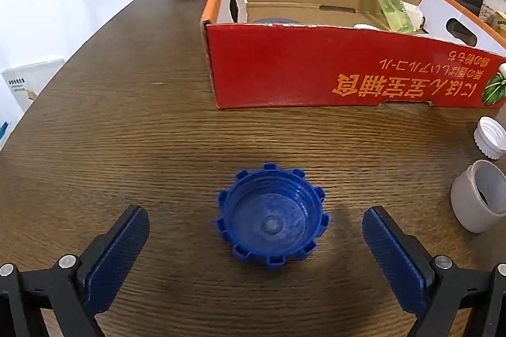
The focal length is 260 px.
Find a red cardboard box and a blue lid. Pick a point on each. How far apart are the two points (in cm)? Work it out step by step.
Red cardboard box: at (320, 60), depth: about 15.8 cm
Blue lid: at (274, 218), depth: about 12.7 cm
Gap across the image: about 9.6 cm
Depth gap = 15.8 - 12.7 = 3.1 cm
Distance = sqrt(gap across the image^2 + depth gap^2) = sqrt(9.6^2 + 3.1^2) = 10.1 cm
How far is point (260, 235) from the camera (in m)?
0.121
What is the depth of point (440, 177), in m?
0.146
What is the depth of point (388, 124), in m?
0.182
